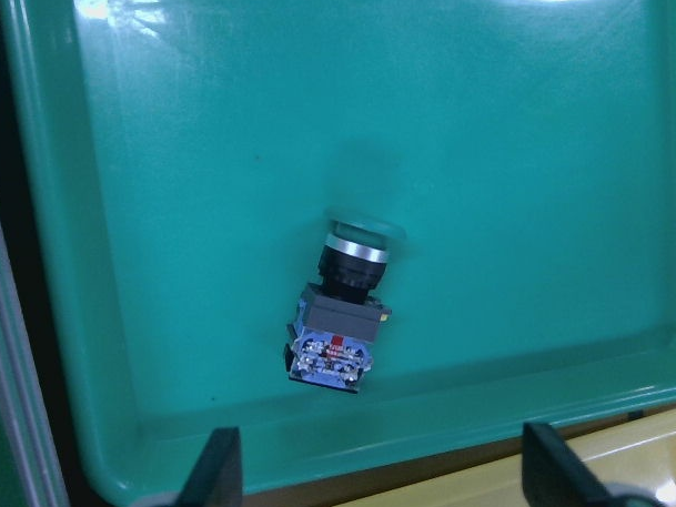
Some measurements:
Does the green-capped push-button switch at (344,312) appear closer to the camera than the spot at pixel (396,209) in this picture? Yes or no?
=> Yes.
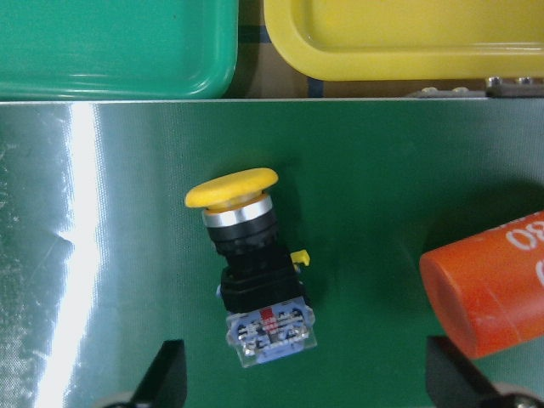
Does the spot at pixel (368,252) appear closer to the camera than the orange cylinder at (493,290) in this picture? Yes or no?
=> No.
